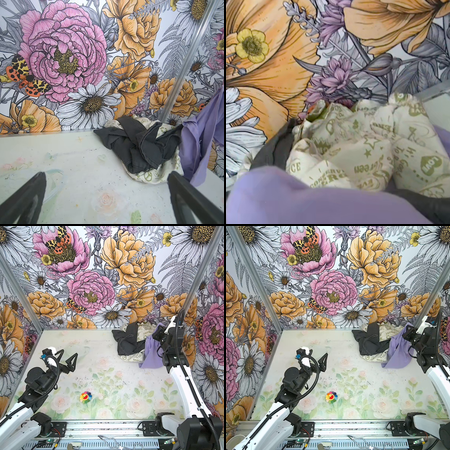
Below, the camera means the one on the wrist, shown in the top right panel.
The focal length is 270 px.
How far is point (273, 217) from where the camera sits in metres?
0.08

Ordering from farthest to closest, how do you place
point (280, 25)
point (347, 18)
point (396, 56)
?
point (396, 56), point (347, 18), point (280, 25)

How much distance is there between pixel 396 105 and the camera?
510 millimetres

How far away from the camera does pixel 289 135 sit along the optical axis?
505mm

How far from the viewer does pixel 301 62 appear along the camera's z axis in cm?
48.7

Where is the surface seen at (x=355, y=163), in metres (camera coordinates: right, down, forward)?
(0.020, 0.073, 0.448)

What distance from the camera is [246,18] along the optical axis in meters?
0.40

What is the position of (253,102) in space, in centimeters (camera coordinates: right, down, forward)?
(-16.8, -1.6, 50.6)

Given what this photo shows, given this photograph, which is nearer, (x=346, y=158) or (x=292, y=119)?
(x=346, y=158)

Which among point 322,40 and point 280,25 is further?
point 322,40

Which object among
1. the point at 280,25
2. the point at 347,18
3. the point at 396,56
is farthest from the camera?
the point at 396,56

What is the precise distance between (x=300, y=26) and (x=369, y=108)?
0.22 metres

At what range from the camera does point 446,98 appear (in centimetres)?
57.2

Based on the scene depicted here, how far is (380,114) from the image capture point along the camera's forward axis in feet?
1.73

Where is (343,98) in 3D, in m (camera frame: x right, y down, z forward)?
(0.004, -0.027, 0.572)

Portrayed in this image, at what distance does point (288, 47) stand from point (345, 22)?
106mm

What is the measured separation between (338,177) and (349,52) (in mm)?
242

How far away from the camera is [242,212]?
82 mm

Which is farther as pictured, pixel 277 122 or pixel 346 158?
pixel 277 122

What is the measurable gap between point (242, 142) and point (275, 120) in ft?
0.29

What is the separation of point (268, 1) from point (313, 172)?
25.3cm

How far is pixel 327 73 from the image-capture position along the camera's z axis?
523mm

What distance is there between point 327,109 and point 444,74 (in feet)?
0.82
